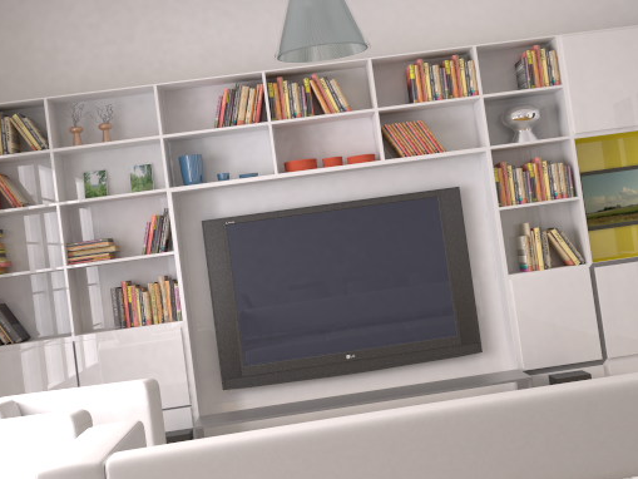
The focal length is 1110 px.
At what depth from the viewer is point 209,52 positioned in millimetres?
7254

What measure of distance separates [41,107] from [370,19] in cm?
219

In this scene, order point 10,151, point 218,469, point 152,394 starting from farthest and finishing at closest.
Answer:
point 10,151, point 152,394, point 218,469

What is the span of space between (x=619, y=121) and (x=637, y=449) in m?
4.20

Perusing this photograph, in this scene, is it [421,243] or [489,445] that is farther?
[421,243]

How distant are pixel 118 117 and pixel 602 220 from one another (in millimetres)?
3203

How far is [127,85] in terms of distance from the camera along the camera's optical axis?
724 centimetres

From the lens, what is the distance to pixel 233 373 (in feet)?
23.2

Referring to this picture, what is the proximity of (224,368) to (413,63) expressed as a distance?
229 cm

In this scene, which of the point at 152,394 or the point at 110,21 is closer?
the point at 152,394

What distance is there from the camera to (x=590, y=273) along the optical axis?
22.7ft

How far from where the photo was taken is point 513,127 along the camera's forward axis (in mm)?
7023

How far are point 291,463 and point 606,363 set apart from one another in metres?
4.30

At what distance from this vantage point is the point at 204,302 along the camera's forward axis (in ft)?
23.4

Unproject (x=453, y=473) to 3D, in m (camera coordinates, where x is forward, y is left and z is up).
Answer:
(3.05, -0.37, -0.64)

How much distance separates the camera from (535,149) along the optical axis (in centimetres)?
720

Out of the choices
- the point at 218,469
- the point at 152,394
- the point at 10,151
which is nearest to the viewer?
the point at 218,469

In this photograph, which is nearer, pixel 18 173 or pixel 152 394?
pixel 152 394

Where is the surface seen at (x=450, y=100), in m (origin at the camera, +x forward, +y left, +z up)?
(6.91, -0.83, 0.87)

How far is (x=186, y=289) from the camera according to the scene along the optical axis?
702 cm

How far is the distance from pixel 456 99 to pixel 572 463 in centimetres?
414

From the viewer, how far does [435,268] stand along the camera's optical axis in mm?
7095

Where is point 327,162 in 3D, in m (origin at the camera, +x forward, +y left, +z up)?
(6.99, -0.06, 0.49)
